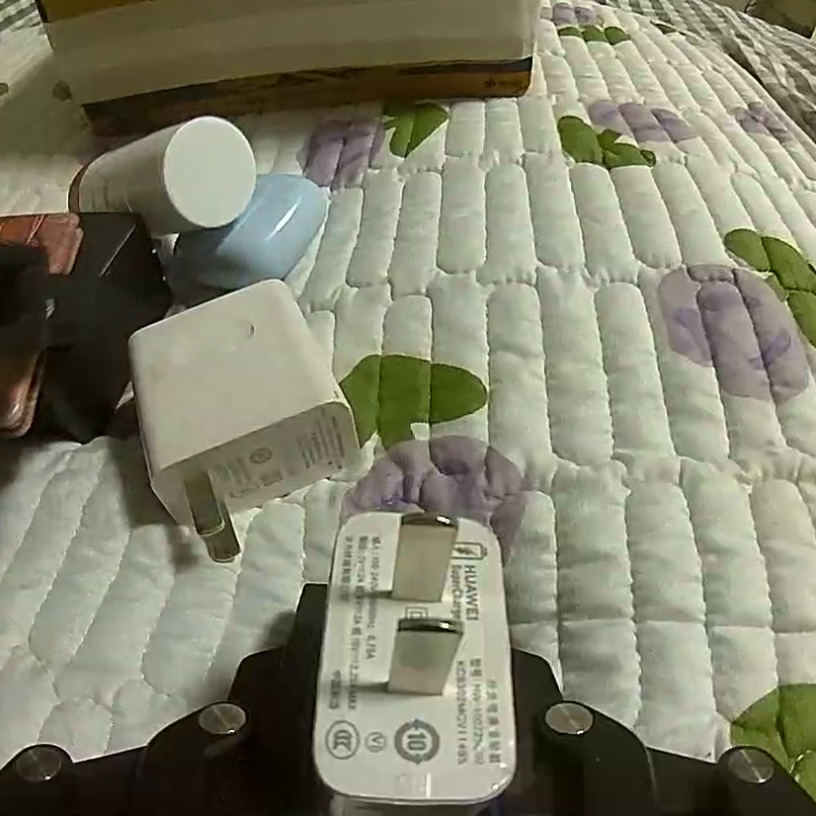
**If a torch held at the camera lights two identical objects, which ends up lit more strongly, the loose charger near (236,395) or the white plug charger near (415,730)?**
the white plug charger

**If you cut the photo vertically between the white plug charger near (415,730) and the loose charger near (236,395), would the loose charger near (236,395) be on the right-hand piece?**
no

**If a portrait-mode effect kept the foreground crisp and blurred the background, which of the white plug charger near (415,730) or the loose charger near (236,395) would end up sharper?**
the white plug charger

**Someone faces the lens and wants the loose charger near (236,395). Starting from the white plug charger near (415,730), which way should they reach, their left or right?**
right

